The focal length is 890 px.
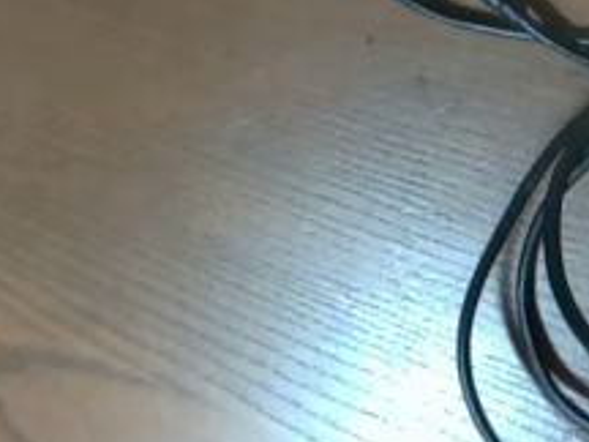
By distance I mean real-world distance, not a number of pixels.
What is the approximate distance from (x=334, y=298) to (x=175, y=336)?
0.072 m

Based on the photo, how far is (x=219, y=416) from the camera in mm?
355

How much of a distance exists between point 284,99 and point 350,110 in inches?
0.97

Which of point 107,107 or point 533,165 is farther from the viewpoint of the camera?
point 107,107

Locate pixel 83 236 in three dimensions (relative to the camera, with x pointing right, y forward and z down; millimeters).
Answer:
(-87, 363, 6)

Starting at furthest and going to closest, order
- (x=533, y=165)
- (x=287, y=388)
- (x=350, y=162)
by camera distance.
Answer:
1. (x=287, y=388)
2. (x=350, y=162)
3. (x=533, y=165)

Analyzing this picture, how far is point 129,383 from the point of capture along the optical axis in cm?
36.9

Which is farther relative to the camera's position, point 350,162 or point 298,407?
point 298,407

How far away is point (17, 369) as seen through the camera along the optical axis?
39.3 centimetres

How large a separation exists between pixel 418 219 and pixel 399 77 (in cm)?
4.8

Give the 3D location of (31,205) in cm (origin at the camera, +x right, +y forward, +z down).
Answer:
(-11.0, 37.0, -0.6)

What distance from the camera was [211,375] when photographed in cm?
35.2

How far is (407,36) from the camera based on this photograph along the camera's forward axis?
29.2cm

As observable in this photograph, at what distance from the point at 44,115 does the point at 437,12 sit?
16.5 centimetres

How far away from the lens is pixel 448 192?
0.297 meters

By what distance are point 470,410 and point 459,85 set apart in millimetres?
104

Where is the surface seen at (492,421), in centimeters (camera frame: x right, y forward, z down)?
(6.9, 30.9, 7.0)

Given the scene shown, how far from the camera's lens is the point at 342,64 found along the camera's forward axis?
0.303 m

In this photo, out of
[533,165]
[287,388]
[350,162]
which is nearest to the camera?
[533,165]

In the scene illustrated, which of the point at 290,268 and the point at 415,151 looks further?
the point at 290,268

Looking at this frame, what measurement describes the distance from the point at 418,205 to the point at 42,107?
0.522 ft

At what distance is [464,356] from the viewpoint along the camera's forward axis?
0.301m

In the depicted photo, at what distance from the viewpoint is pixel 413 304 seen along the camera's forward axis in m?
0.311
